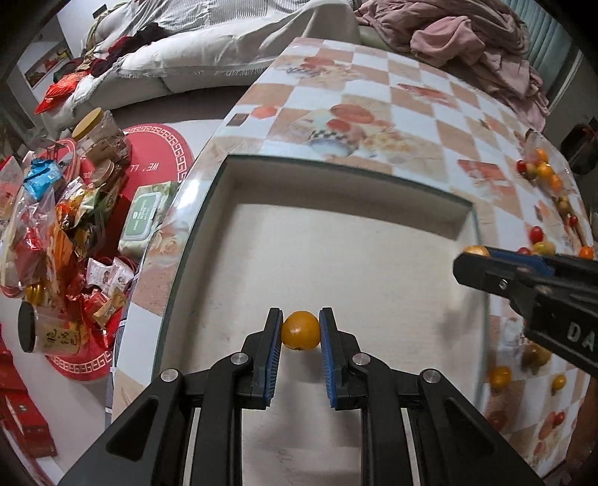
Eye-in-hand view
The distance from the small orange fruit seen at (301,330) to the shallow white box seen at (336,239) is 8.5 cm.
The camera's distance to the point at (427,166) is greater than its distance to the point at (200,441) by 16.9 cm.
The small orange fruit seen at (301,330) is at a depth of 11.0 cm.
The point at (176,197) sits 19.3 cm from the camera.
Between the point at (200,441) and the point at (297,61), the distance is 45.6 cm.
